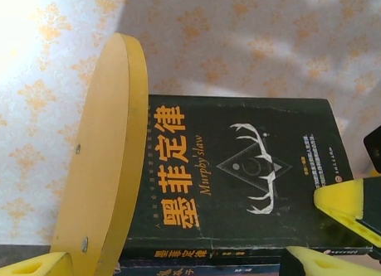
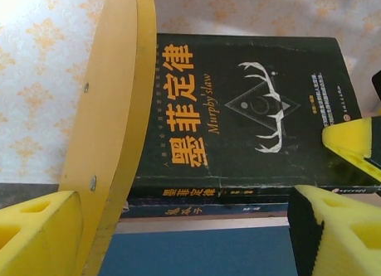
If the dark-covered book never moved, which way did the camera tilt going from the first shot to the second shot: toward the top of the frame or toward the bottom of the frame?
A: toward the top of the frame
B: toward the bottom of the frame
B

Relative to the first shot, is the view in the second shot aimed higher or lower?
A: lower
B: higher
A

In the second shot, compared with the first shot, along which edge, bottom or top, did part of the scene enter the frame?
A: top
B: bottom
B

